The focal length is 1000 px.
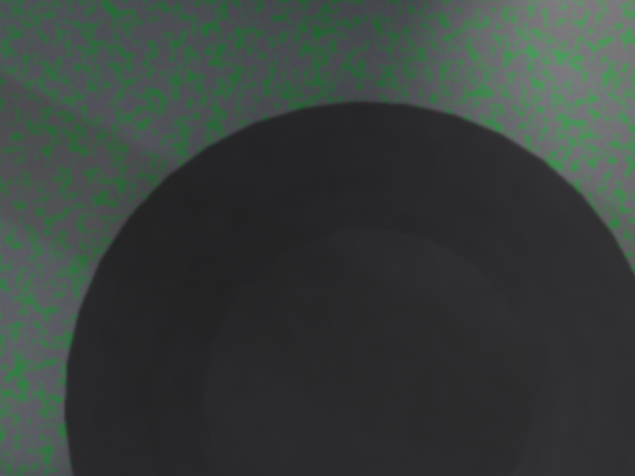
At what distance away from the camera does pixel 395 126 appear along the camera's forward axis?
0.435 m

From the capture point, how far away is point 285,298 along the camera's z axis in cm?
44.6

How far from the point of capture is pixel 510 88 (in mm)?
453

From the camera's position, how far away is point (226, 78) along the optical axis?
46.2cm
